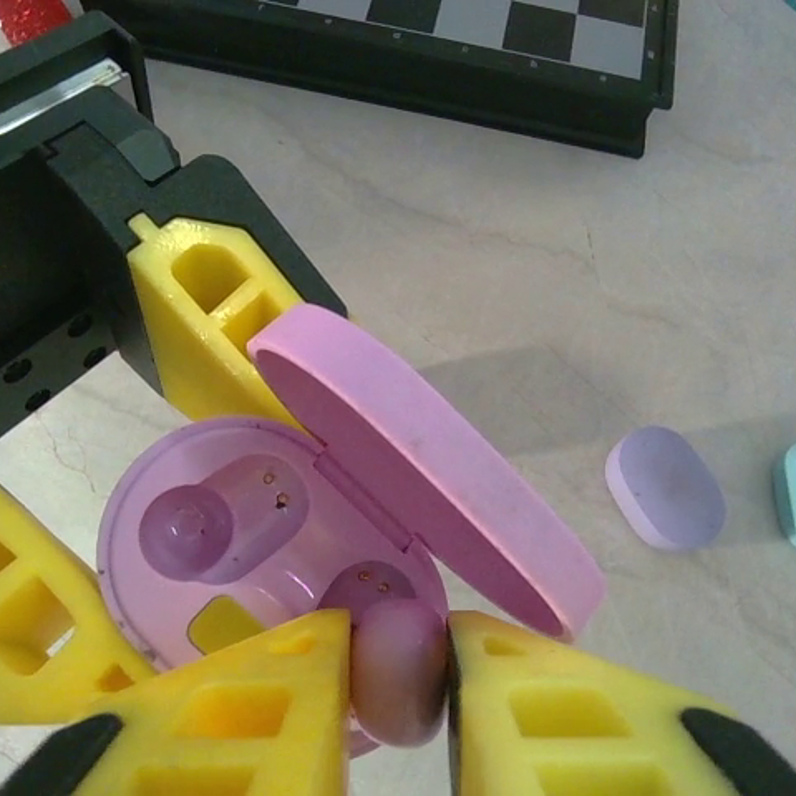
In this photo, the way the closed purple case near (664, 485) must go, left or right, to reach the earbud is left.
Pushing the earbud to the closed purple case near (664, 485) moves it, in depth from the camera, farther
